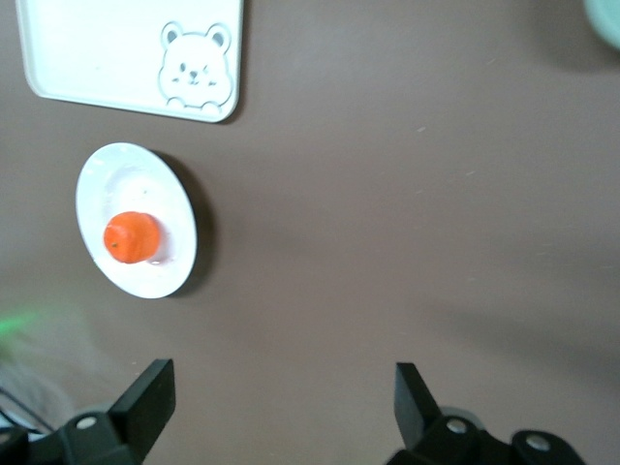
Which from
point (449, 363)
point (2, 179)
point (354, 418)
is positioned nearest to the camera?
point (449, 363)

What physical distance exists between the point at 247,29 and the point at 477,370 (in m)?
0.468

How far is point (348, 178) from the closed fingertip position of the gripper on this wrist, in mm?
293

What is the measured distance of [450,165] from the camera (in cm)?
37.9

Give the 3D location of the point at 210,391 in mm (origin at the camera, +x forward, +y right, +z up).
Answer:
(597, -163, -253)

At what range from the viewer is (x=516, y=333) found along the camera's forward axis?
39.2cm

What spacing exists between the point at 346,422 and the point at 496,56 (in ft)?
1.531

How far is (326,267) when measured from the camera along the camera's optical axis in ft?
1.517

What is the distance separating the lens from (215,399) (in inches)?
23.49

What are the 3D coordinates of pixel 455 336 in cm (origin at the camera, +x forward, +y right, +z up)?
(41.8, 16.1, -11.5)

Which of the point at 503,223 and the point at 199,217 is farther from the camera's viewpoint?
the point at 199,217

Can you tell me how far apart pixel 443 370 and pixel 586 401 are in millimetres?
140

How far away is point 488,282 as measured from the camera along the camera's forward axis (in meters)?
0.391

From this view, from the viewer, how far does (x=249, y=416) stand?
0.576 m

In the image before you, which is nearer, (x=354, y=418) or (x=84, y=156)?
(x=354, y=418)

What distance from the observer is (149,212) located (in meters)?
0.552

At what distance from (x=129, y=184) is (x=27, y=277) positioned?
14.87 inches

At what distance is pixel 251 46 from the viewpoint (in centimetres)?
43.3

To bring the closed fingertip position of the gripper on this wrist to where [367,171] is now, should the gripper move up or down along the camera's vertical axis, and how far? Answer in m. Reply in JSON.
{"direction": "up", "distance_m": 0.128}

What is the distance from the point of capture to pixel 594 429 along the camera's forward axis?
383mm

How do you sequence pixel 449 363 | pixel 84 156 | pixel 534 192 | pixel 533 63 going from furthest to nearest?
1. pixel 84 156
2. pixel 449 363
3. pixel 534 192
4. pixel 533 63

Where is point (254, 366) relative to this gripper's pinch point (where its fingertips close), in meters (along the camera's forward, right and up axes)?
(0.384, -0.074, -0.134)

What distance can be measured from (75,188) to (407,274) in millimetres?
547

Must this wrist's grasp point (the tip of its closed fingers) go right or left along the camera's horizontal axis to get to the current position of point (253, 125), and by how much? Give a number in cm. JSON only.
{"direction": "left", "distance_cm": 6.1}

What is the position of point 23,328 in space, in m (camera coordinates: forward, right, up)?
(0.784, -0.610, -0.200)

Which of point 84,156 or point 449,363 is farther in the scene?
point 84,156

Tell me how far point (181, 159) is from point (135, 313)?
0.945ft
